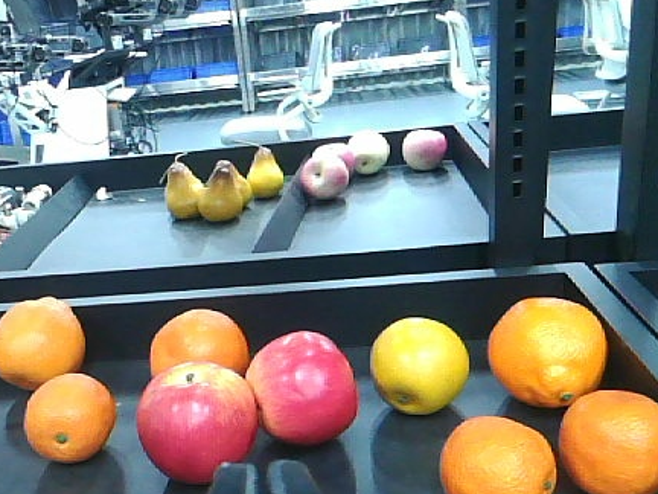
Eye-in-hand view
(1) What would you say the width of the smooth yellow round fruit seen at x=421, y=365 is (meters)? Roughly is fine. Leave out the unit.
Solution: 0.08
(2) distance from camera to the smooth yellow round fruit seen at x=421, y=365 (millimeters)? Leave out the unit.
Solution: 632
